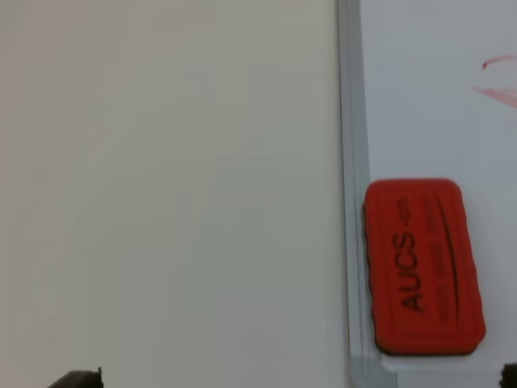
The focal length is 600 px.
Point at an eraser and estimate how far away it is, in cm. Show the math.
Location: (422, 269)
Edge pixels: (368, 272), (474, 262)
Apparent size = sqrt((474 - 368)^2 + (272 - 262)^2) = 106 px
Actual size ≈ 5.6 cm
Depth = focal length * actual size / apparent size = 600 * 5.6 / 106 = 31.7 cm
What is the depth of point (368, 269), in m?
0.336
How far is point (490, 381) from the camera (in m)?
0.306
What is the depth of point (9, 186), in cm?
37.7
